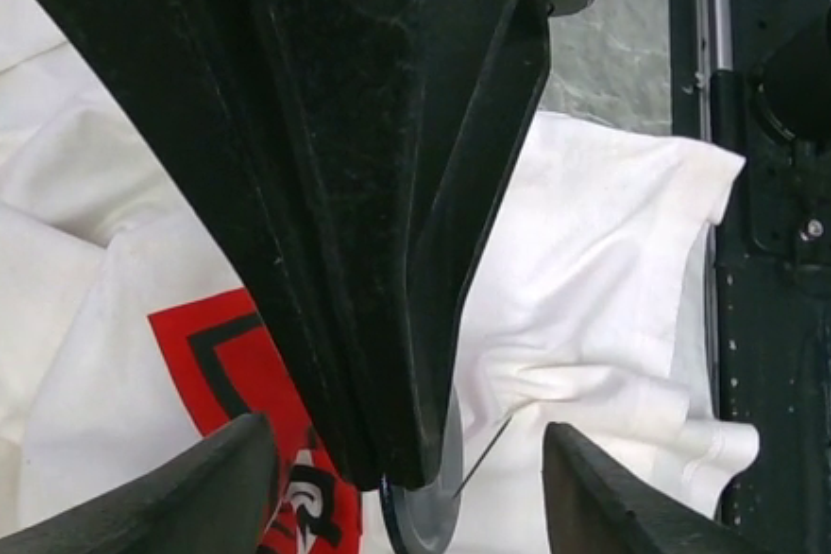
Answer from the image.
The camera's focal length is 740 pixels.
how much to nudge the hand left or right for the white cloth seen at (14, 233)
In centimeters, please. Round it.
Approximately 16 centimeters to the left.

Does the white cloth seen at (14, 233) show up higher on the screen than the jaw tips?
Yes.

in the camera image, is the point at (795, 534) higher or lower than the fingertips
In the camera image, the point at (795, 534) appears lower than the fingertips.

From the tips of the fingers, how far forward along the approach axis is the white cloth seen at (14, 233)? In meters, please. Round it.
0.13 meters in the pointing direction.

